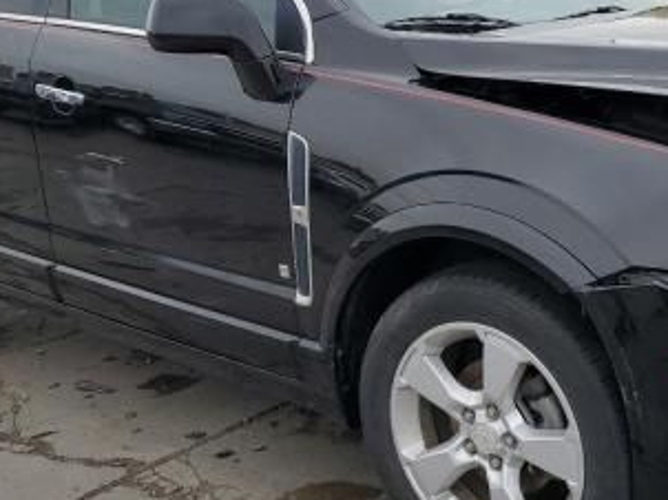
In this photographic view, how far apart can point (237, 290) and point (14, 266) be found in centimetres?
116

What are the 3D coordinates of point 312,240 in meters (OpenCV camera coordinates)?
(-0.05, -0.02, 2.93)

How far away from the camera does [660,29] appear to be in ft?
9.16

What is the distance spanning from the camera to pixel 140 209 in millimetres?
3416

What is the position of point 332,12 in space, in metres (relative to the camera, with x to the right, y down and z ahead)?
(0.00, -0.59, 2.97)

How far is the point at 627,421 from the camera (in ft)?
7.85

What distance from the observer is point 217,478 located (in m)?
3.53

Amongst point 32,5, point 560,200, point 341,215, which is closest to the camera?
point 560,200

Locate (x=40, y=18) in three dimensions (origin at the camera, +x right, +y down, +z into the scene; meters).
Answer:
(-0.89, -0.71, 3.78)

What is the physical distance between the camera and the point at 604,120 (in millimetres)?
2483

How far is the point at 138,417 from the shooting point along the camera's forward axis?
4.05 meters

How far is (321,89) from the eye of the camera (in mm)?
2903

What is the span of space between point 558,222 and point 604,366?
1.03ft

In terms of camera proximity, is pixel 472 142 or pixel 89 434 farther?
pixel 89 434

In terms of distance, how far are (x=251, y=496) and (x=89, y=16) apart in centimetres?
149

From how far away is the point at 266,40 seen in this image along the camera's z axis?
298 cm

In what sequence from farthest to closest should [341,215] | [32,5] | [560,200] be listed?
[32,5] → [341,215] → [560,200]

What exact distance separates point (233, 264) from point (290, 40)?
610 mm

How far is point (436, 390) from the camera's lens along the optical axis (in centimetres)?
272

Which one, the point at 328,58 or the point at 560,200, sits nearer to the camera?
the point at 560,200

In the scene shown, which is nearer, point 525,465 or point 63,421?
point 525,465

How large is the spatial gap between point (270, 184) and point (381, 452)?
0.72m

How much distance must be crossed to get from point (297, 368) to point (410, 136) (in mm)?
737
